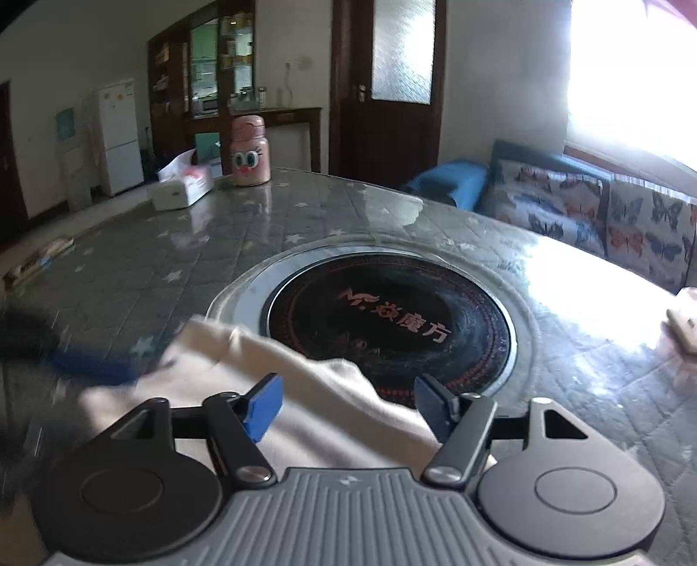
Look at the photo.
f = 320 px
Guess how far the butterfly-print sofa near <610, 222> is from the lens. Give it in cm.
I'd estimate 121.5 centimeters.

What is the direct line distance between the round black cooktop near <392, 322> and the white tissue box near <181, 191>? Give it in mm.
Approximately 465 millimeters.

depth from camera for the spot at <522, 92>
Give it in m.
1.369 meters.

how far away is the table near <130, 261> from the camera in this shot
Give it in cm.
Around 37.1 centimeters.

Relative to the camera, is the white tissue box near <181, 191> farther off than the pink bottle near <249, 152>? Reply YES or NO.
NO

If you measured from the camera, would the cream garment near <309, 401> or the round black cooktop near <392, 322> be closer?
I'd say the cream garment.

